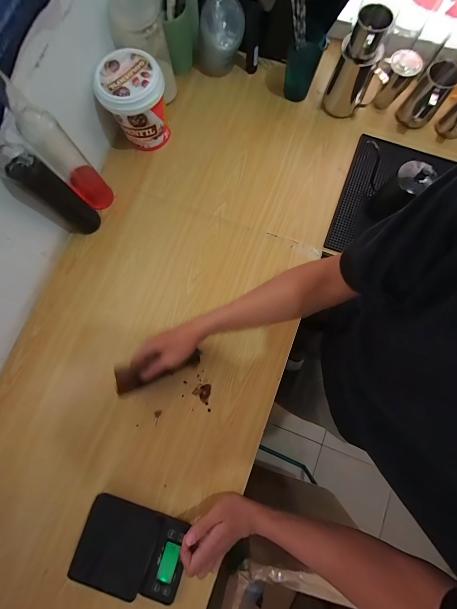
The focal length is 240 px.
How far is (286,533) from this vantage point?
37.5 centimetres

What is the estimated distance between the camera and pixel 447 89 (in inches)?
19.33

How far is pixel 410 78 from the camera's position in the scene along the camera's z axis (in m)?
0.512

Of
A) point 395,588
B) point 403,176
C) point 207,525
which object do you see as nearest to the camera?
point 395,588

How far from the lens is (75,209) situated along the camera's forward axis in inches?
19.17

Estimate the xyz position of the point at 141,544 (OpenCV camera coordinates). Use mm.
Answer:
(-159, 438, 441)

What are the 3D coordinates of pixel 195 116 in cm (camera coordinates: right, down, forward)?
(-8.2, -47.2, 60.9)

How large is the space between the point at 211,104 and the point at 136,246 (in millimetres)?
417

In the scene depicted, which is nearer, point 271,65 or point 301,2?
point 301,2

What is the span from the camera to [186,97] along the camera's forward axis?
0.606 meters

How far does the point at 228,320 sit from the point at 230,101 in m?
0.578

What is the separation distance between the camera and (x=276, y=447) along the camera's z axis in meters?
1.309

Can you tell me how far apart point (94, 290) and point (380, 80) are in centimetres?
73.5

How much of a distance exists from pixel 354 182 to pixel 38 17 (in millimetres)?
630

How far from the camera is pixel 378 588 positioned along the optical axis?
284 millimetres

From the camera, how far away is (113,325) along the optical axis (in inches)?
20.00

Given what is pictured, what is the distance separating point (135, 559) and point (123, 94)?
2.801 ft

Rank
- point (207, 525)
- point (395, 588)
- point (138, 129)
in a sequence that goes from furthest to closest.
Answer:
point (138, 129), point (207, 525), point (395, 588)

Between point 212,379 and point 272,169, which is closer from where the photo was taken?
point 212,379

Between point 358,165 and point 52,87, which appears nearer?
point 52,87

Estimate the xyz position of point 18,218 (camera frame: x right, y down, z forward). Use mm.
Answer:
(-383, -156, 440)

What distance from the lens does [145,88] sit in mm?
457

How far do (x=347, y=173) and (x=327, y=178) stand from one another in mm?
43
